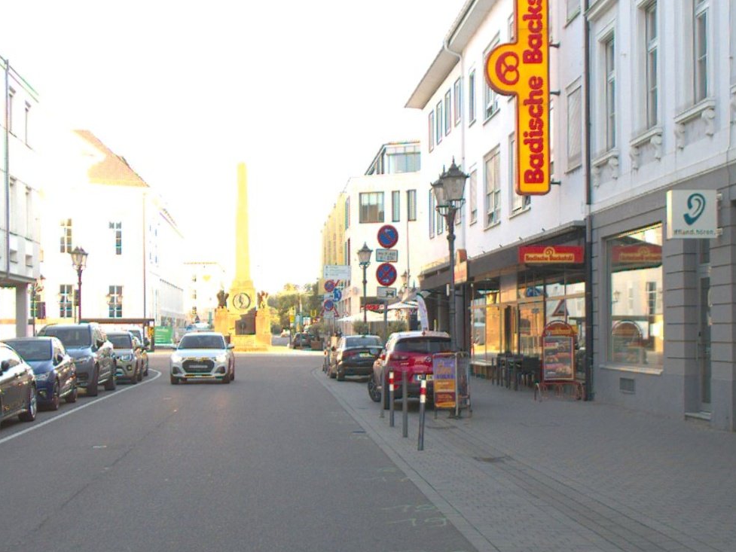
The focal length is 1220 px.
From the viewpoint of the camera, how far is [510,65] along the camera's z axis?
29.3 metres

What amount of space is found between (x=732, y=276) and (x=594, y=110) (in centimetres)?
856

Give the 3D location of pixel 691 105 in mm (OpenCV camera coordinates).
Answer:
(5371, -2687, 20608)

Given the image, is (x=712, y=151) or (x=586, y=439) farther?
(x=712, y=151)

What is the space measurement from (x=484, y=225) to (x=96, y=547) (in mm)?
32092

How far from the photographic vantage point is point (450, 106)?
47.7 metres

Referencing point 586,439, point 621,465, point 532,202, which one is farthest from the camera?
point 532,202

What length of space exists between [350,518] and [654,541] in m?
2.48

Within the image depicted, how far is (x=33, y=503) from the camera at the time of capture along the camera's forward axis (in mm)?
10975

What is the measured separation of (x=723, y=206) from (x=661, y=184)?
2.87 m

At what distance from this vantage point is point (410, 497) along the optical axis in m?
11.5

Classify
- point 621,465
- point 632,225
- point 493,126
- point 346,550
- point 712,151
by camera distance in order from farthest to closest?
point 493,126 > point 632,225 > point 712,151 > point 621,465 > point 346,550

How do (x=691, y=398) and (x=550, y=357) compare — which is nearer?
(x=691, y=398)

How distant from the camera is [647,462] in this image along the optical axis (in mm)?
14746

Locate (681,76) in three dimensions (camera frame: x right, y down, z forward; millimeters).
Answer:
(5259, -3191, 20883)

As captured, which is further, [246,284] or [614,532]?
[246,284]

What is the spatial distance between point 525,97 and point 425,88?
2200 centimetres

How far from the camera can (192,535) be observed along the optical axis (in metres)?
9.20

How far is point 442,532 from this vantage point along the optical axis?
372 inches

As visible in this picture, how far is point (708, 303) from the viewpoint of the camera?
805 inches

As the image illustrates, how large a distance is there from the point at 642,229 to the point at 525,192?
6.14 m

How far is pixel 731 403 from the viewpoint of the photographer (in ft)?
61.0

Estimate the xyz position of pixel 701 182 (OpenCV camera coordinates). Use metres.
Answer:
(5.36, -1.43, 19.92)
